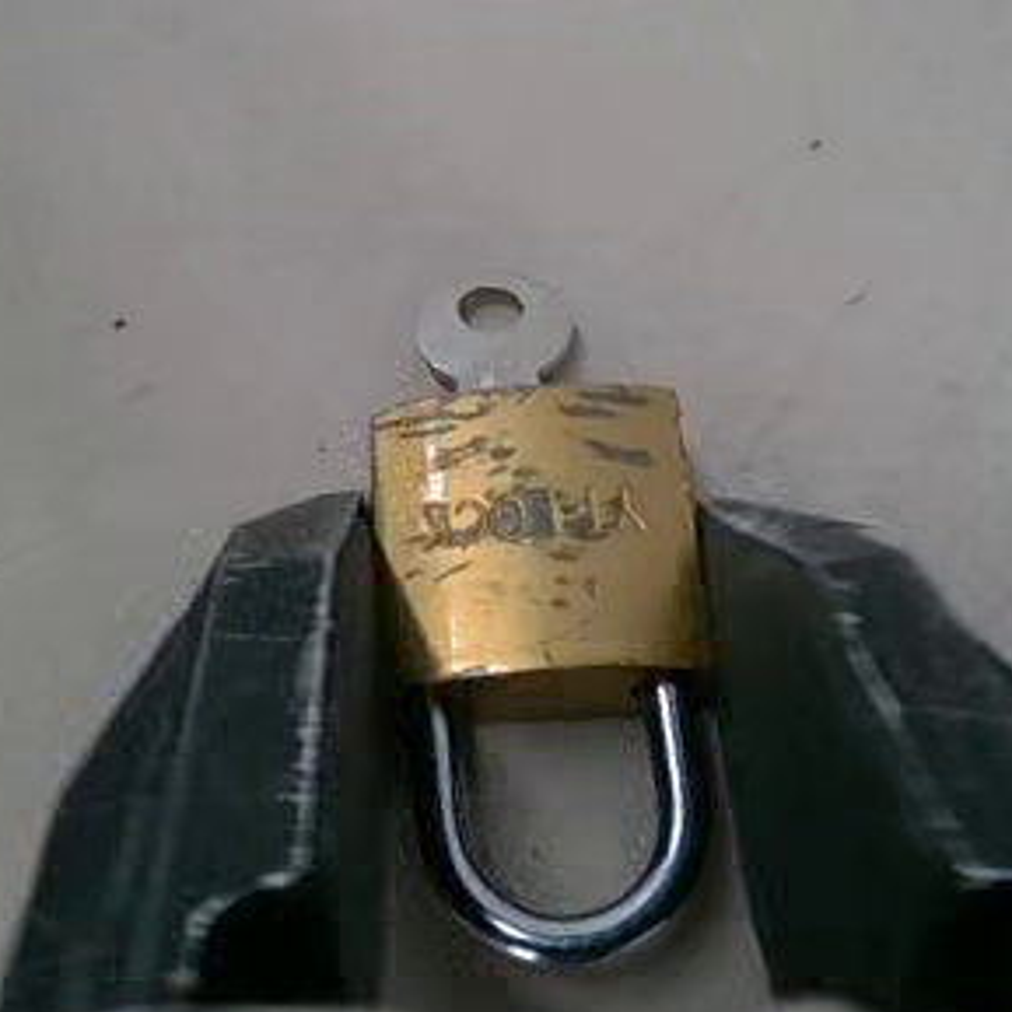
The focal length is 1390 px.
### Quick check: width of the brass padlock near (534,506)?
That'd be about 2.2 centimeters.

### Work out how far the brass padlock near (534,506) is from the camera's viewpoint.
The brass padlock near (534,506) sits about 9.9 centimeters away.

